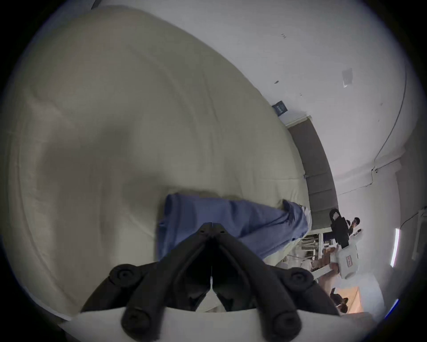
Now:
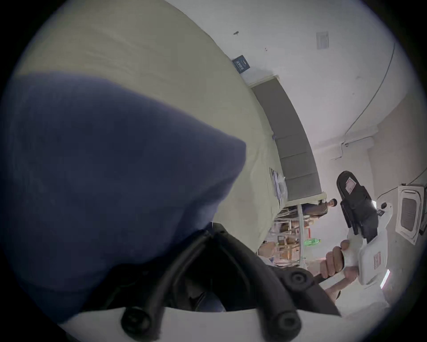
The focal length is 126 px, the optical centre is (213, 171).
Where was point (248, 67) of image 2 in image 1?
[286, 110]
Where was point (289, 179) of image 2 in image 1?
[314, 212]
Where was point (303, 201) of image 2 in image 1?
[325, 230]
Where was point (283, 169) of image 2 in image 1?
[310, 204]
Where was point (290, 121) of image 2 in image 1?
[318, 161]
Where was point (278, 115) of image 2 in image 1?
[309, 156]
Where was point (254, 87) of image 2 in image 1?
[291, 128]
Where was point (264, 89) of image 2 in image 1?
[299, 130]
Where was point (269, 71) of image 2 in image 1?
[303, 113]
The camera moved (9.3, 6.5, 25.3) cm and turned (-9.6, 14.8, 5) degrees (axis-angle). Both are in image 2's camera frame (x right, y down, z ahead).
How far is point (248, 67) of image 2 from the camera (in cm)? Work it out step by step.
Match in image 1: (286, 110)
Lens distortion: too large to triangulate
Depth by eye ≈ 87.0 cm
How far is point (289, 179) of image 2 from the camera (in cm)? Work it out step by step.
Match in image 1: (314, 212)
Lens distortion: too large to triangulate
Depth by eye ≈ 81.5 cm
